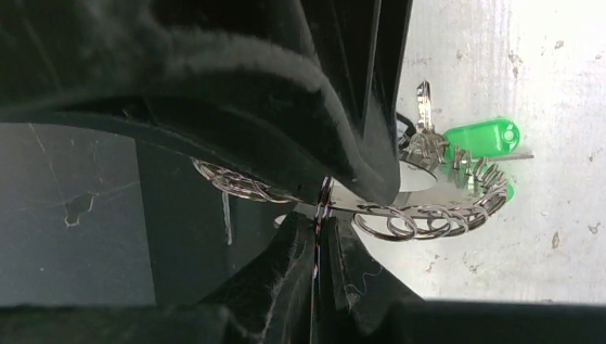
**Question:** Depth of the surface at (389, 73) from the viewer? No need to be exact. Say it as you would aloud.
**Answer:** One hundred thirty-one millimetres.

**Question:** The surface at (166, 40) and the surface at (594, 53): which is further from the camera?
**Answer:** The surface at (594, 53).

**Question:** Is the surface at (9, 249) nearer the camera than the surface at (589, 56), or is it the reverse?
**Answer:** The surface at (589, 56).

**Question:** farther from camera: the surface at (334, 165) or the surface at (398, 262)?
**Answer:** The surface at (398, 262).

